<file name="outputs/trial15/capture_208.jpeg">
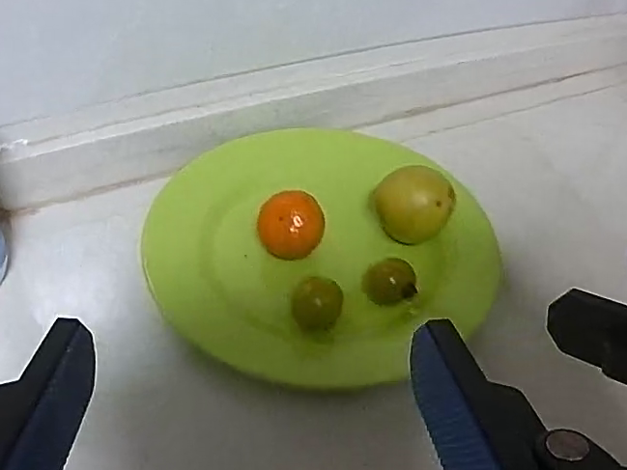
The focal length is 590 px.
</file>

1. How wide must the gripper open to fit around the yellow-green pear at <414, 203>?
approximately 4.8 cm
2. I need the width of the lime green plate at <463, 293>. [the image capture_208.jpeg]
approximately 22.1 cm
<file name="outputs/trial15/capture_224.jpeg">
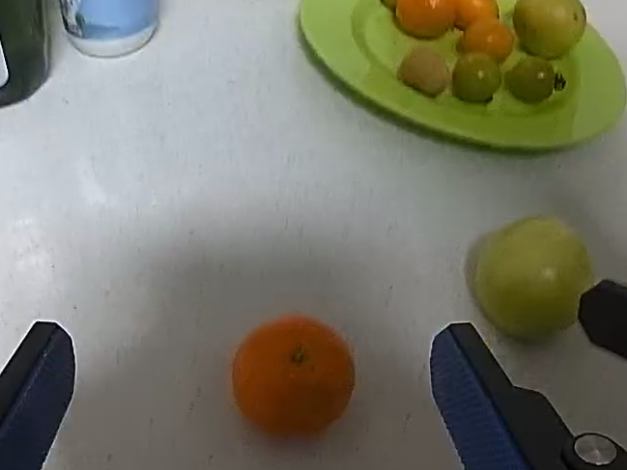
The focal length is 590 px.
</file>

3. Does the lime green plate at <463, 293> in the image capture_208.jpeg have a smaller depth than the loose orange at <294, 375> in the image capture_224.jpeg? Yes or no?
no
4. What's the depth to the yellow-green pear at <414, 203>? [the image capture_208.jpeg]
approximately 34.8 cm
